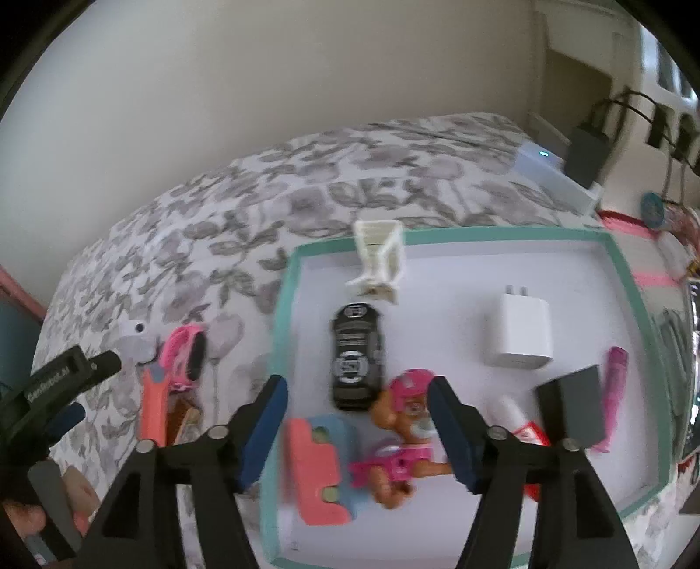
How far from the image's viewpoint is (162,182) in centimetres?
43.1

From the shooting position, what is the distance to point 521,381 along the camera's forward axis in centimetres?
15.4

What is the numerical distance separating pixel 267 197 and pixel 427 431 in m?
0.311

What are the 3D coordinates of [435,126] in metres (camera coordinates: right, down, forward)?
(0.126, -0.283, 0.336)

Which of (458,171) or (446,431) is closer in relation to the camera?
(446,431)

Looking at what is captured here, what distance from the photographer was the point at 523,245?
193mm

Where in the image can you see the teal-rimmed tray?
(636,306)

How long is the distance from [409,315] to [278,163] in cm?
31.5

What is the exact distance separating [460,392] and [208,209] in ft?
1.274

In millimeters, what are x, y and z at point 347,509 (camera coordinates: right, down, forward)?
(-4, 114, 121)

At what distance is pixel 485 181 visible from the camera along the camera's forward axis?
0.836 ft

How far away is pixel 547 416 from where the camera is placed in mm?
127

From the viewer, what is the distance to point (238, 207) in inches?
12.33

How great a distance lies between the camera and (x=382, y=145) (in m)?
0.322

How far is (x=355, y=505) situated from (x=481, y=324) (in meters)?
0.147

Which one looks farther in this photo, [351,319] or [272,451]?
[351,319]

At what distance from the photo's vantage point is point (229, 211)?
301mm

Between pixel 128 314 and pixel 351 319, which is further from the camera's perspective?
pixel 128 314
